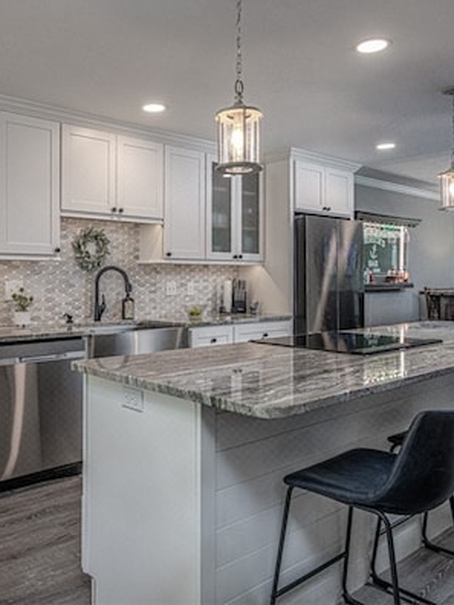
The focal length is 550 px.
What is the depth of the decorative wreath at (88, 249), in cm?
414.5
